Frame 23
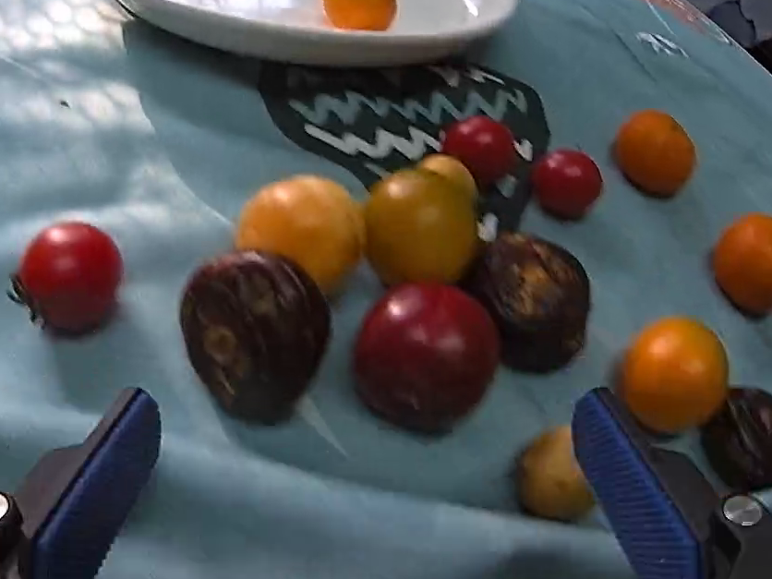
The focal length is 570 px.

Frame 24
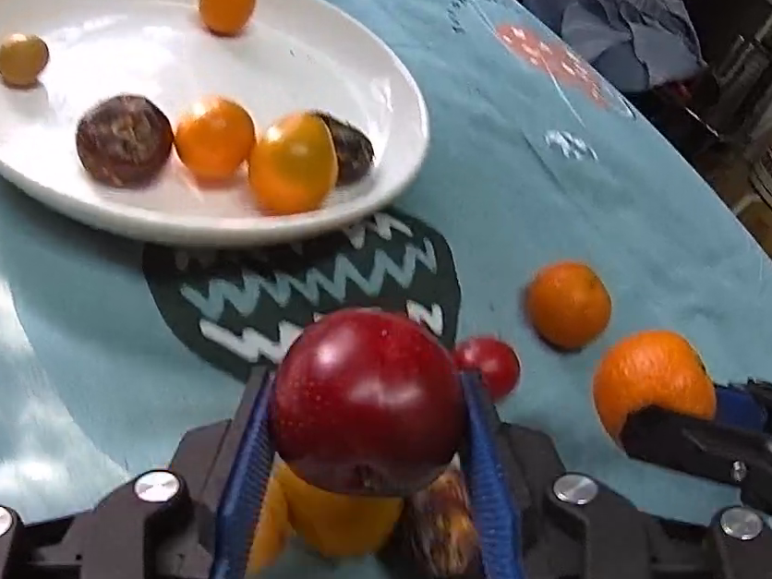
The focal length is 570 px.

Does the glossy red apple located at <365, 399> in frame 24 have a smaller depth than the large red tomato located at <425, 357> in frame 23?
Yes
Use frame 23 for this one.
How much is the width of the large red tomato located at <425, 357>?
Approximately 1.4 in
